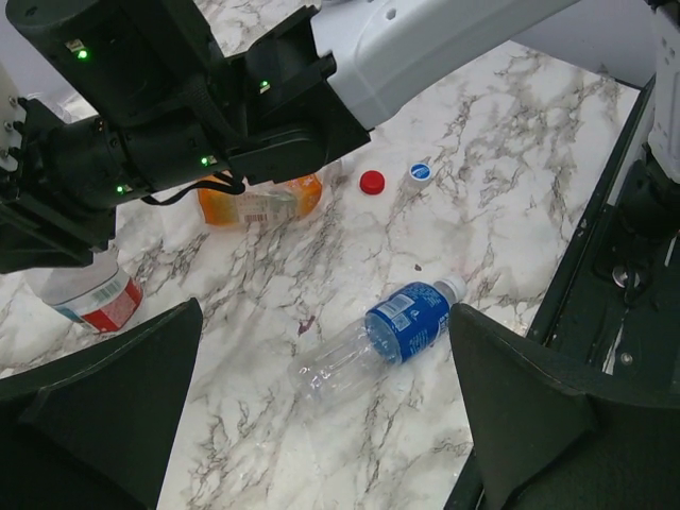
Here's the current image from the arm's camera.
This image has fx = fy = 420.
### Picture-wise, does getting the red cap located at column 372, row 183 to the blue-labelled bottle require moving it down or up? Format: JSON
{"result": "down"}

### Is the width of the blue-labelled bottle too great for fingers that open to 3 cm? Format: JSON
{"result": true}

